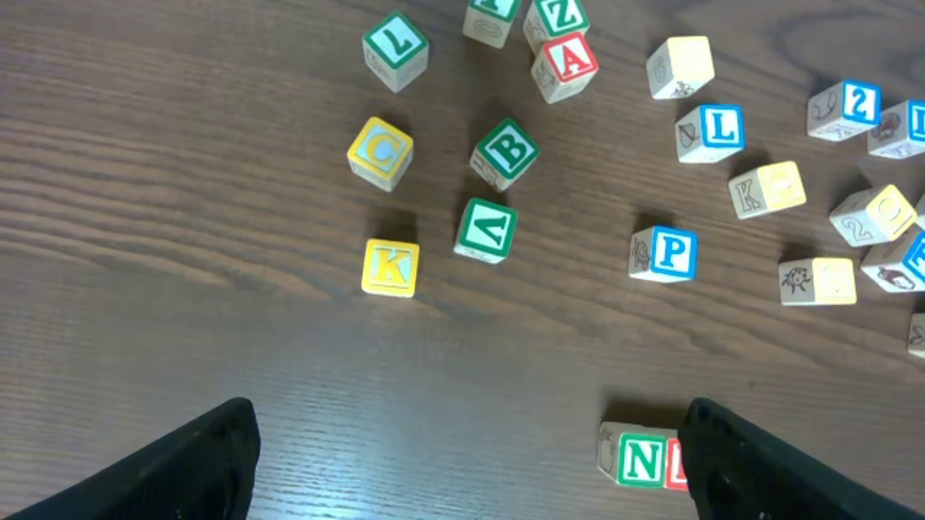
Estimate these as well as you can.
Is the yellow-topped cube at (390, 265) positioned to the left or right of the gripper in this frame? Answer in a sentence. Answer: To center on the yellow-topped cube at (390, 265), the arm must translate left.
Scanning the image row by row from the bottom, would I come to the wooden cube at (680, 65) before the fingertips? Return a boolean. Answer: False.
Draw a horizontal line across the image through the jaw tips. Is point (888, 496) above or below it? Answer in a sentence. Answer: In the image, point (888, 496) is below the jaw tips.
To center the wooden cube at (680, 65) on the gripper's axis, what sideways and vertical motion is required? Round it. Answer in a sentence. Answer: Depth aside, aligning with the wooden cube at (680, 65) needs a move of 6 inches right and 2 inches up.
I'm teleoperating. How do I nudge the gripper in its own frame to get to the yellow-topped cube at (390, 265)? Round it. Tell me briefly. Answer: Go 2 inches left, 2 inches down and 7 inches forward.
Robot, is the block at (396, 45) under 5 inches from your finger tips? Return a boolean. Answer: false
